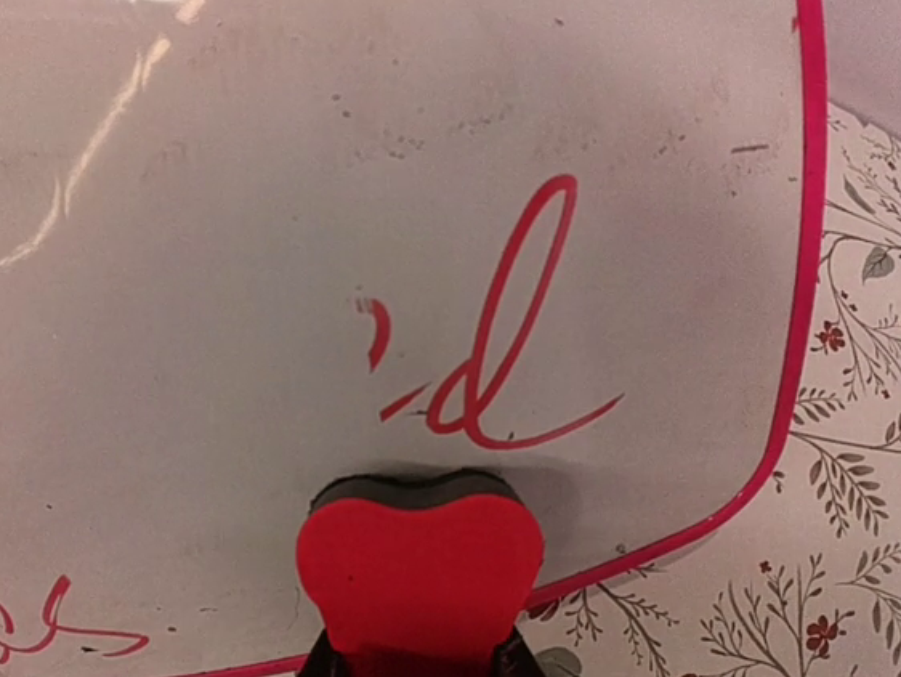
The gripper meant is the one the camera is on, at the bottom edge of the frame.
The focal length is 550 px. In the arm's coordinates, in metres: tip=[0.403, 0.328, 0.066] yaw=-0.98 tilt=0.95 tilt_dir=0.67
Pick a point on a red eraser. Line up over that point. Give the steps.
Red eraser: pixel (419, 578)
Where the gripper would land: (420, 646)
Offset right in the image ≈ 0.002 m
Offset up in the image ≈ 0.011 m
Image right, in the arm's axes = (cos(yaw), sin(yaw)) = (cos(-0.98), sin(-0.98)) = (0.557, -0.830)
Image up, in the arm's axes = (-sin(yaw), cos(yaw)) = (0.830, 0.557)
Move = offset right · image right + offset up · image up = 0.002 · (0.557, -0.830) + 0.011 · (0.830, 0.557) = (0.010, 0.004) m
Goal = tip + move = (0.403, 0.328) + (0.010, 0.004) = (0.413, 0.332) m
Length of the move = √(0.010² + 0.004²) = 0.011 m
Lined up before moving (within 0.02 m)? 0.011 < 0.02, so yes
